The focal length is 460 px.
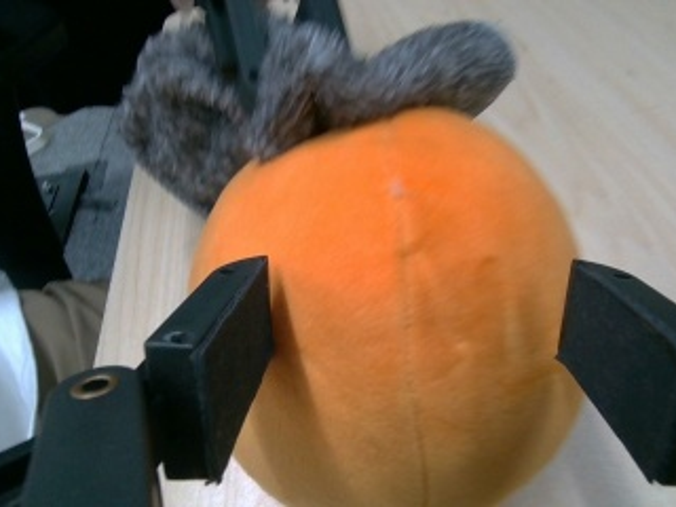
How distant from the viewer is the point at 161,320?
213 millimetres

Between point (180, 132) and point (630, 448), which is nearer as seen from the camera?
point (630, 448)

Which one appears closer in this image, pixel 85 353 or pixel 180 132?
pixel 180 132

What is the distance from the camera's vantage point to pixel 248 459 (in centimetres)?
10.6

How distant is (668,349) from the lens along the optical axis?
0.205 ft

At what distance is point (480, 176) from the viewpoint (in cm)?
11.6

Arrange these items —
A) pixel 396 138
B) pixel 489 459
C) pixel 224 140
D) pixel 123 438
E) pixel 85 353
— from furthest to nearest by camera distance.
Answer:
pixel 85 353, pixel 224 140, pixel 396 138, pixel 489 459, pixel 123 438

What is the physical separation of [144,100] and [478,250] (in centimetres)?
12.8

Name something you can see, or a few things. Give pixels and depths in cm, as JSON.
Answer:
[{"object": "fur", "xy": [379, 72], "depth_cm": 12.5}, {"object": "orange ball", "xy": [400, 263], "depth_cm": 10.6}]

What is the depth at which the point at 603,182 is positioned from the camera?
9.55 inches

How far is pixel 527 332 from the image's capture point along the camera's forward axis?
92 millimetres

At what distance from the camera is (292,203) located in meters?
0.122

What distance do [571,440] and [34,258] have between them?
0.510m

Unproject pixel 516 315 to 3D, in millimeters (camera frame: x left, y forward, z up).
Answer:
(-37, 92, -13)

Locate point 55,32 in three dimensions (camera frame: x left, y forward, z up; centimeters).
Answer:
(19.9, 33.9, 15.7)

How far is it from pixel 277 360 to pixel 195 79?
0.101m

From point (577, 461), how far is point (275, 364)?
0.123 m

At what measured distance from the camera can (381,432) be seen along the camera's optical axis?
104mm
